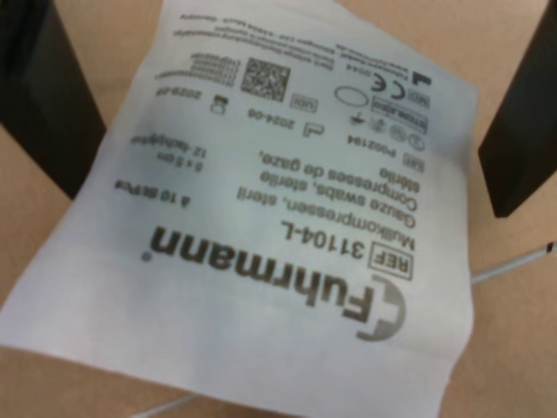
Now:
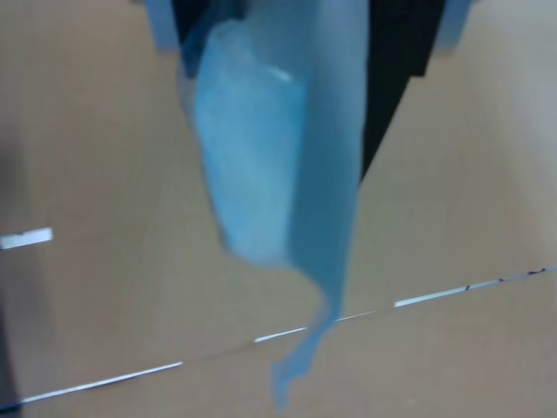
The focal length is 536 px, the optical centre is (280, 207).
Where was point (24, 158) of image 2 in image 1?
out of view
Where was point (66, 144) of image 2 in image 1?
out of view
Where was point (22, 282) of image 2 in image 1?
out of view
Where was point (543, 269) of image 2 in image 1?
out of view
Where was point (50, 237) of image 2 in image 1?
out of view
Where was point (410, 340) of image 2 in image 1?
[494, 382]
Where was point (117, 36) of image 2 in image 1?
out of view
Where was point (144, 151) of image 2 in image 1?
out of view
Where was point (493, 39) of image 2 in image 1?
out of view
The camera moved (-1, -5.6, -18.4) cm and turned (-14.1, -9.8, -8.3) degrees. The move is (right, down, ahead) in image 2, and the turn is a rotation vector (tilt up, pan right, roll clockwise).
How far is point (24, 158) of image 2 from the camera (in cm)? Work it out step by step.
In image 1: out of view, so can't triangulate
Depth: about 29.6 cm
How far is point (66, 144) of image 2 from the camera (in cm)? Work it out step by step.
In image 1: out of view, so can't triangulate
Depth: about 30.0 cm
